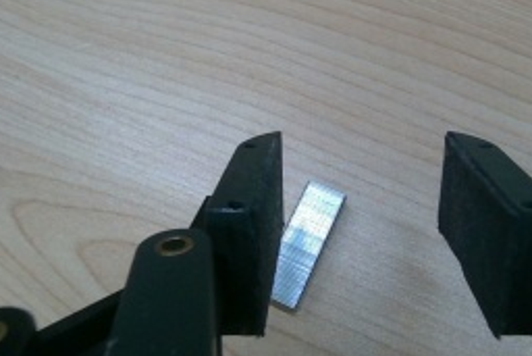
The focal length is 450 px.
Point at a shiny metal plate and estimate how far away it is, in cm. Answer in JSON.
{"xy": [318, 207], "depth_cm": 13.5}
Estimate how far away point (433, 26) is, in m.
0.170
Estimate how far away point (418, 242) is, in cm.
13.6
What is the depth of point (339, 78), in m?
0.162
